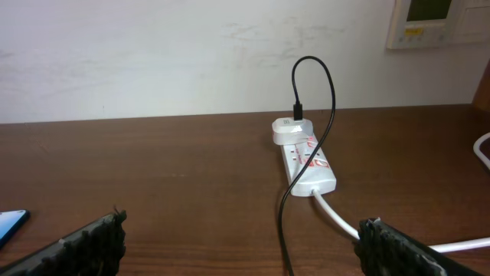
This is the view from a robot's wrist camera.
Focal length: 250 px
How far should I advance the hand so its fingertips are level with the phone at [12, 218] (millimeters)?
185 mm
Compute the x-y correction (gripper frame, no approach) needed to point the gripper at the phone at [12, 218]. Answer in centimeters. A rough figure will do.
left: 31 cm, then down: 17 cm
